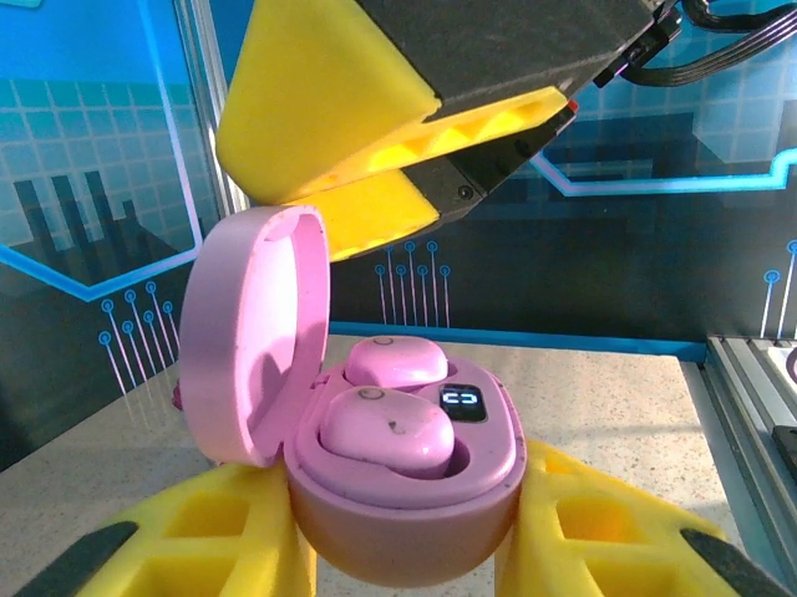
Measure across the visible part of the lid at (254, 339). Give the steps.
True size: about 3.8 cm
Edge pixels: (254, 209), (254, 464)
Size in the image = 464 - 209 = 255 px
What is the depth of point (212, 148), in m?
0.791
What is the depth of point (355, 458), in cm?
7.2
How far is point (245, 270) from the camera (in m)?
0.063
